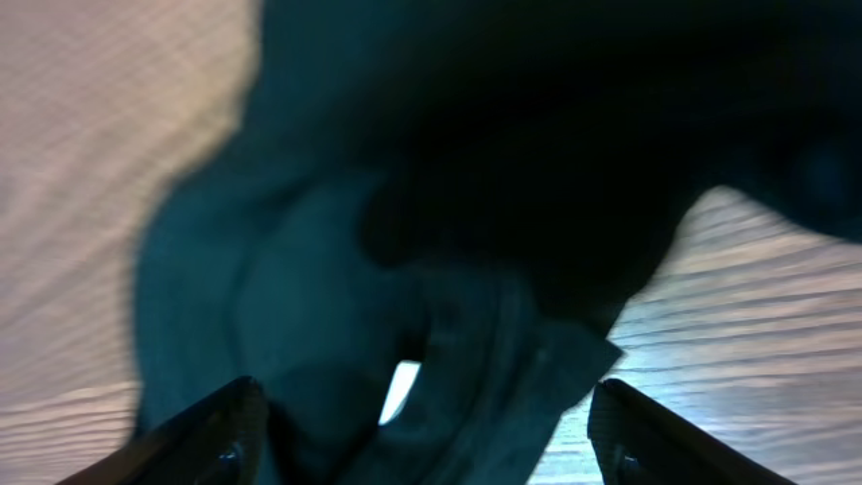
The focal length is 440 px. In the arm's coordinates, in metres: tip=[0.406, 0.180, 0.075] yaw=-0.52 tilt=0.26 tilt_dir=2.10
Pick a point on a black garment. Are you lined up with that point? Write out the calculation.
Black garment: at (426, 217)
Where the gripper would land: (473, 274)
Gap right in the picture ≈ -0.019 m
Gap up in the picture ≈ 0.020 m
Picture right, in the arm's axes = (cos(yaw), sin(yaw)) = (cos(-0.52), sin(-0.52)) = (0.868, -0.497)
Picture up, in the arm's axes = (-sin(yaw), cos(yaw)) = (0.497, 0.868)
Move = gap right × picture right + gap up × picture up = -0.019 × (0.868, -0.497) + 0.020 × (0.497, 0.868) = (-0.007, 0.027) m
Target = tip + move = (0.406, 0.180) + (-0.007, 0.027) = (0.399, 0.207) m
Distance to move = √((-0.007)² + 0.027²) = 0.028 m
Lined up (within 0.02 m)? 0.028 ≥ 0.02, so no
